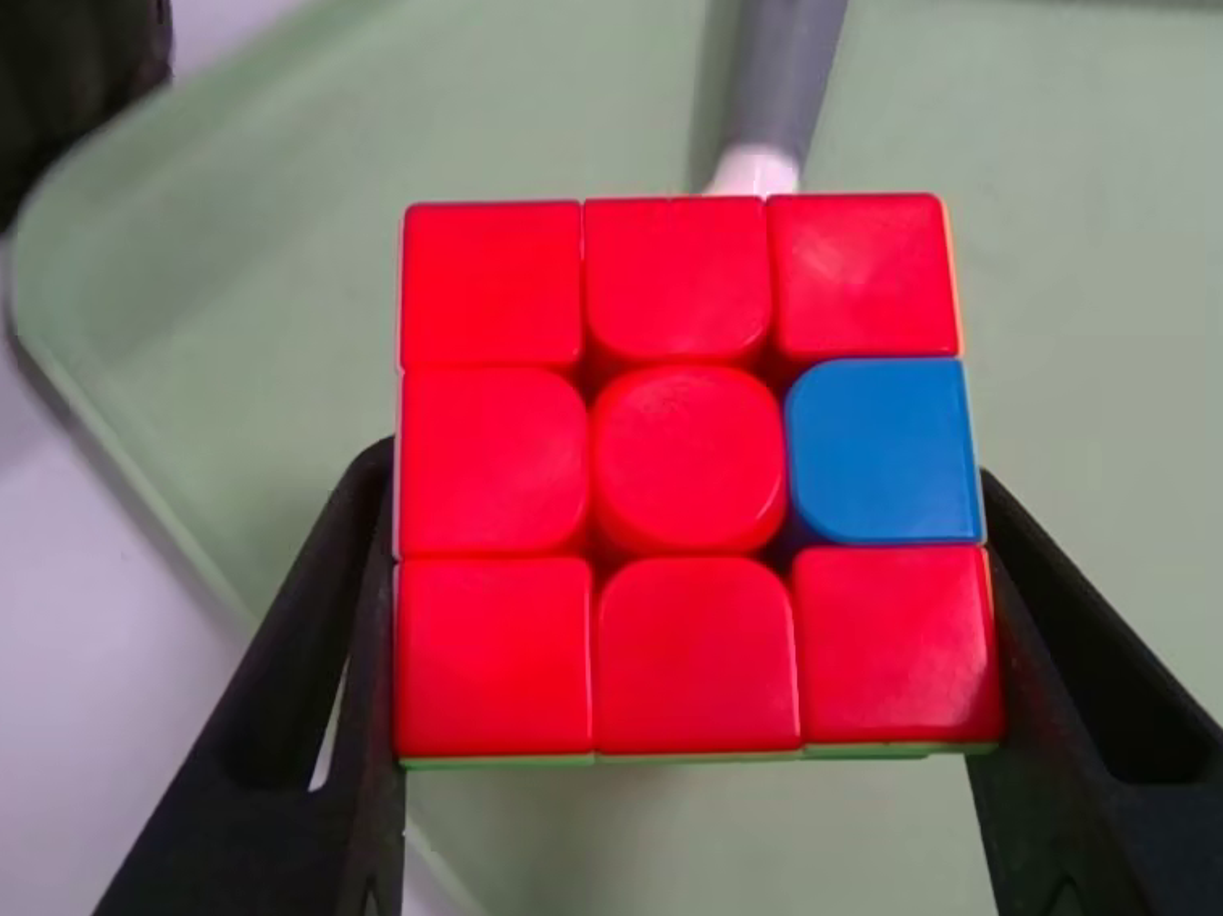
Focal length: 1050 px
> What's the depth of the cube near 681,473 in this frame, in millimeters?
107 mm.
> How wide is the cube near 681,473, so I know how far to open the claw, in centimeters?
6.0 cm or so.
